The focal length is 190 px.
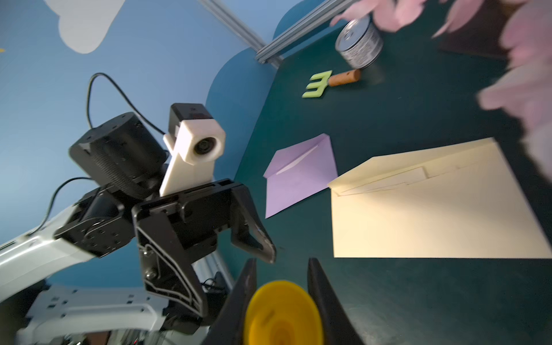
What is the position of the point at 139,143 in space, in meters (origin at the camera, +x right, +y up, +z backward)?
(-0.146, 0.017, -0.206)

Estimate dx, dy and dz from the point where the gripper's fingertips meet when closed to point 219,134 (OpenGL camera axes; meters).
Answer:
(-0.054, 0.072, -0.070)

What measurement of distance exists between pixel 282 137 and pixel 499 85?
437 millimetres

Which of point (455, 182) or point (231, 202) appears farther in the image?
point (455, 182)

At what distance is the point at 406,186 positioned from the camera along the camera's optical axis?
0.274 meters

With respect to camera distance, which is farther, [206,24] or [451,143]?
[206,24]

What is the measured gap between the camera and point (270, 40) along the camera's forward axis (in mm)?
756

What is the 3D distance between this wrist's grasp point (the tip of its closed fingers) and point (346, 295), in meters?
0.251

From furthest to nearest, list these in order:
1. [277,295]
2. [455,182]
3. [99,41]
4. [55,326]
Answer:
[99,41] → [55,326] → [455,182] → [277,295]

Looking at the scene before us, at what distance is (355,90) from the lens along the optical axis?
42.2cm

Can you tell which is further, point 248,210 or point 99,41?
point 99,41

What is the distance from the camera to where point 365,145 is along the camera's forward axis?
1.156 feet

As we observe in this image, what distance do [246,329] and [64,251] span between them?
0.310m

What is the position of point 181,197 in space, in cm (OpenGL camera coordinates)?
(-8.8, -3.1, -17.8)

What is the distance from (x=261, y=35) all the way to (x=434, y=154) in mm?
720

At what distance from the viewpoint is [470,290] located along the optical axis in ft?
0.640

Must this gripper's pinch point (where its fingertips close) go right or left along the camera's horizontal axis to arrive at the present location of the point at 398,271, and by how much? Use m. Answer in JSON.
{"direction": "right", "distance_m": 0.151}

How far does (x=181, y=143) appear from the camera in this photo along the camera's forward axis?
15.8 cm

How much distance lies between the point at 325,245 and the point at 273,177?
243 millimetres

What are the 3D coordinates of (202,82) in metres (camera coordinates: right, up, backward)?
(-0.260, 0.257, -0.679)

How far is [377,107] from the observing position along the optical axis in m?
0.363

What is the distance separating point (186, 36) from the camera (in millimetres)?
636

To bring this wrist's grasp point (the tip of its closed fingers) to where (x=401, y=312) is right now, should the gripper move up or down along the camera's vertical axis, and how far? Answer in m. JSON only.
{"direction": "down", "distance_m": 0.117}

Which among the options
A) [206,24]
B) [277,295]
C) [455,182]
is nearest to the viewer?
[277,295]

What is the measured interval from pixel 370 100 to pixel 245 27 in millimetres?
572

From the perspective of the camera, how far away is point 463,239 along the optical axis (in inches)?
8.33

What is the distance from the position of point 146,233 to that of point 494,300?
1.037ft
